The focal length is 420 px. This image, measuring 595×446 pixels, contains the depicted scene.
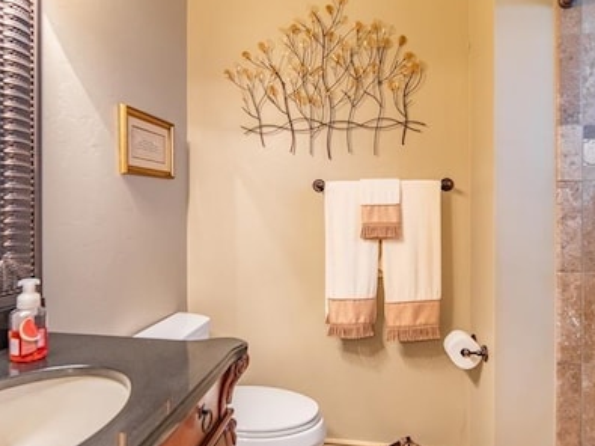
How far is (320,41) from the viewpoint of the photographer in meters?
1.89

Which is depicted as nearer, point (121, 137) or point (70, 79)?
point (70, 79)

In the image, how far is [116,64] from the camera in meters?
1.44

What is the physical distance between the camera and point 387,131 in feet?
6.12

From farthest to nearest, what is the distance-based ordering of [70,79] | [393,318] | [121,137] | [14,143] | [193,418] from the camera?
[393,318] > [121,137] > [70,79] > [14,143] > [193,418]

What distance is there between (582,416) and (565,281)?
1.48 ft

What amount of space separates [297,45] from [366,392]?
162 cm

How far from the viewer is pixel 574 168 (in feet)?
4.51

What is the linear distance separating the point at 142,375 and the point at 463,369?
1.51m

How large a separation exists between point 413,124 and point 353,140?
0.90ft

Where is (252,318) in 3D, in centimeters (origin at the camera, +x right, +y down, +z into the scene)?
(-22, 46, 201)

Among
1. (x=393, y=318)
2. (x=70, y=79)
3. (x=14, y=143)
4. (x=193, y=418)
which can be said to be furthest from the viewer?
(x=393, y=318)

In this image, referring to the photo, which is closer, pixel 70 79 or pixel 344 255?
pixel 70 79

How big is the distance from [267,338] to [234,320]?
0.60ft

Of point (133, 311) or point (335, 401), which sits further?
point (335, 401)

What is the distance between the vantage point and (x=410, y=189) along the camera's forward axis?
1773 millimetres

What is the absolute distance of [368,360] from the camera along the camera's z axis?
191cm

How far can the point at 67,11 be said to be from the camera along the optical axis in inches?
47.1

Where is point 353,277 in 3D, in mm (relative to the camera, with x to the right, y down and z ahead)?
(241, 235, 1799)

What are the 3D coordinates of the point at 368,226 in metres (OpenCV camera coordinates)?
(0.30, 0.01, 1.77)

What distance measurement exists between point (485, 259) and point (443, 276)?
1.07 feet

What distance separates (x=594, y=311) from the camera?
139 centimetres

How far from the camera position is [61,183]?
1.19 meters
